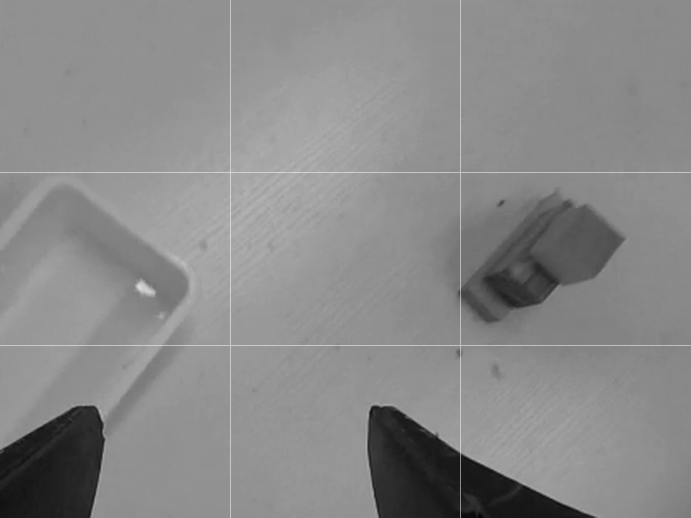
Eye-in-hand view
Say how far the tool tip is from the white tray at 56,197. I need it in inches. Approx. 8.7 inches
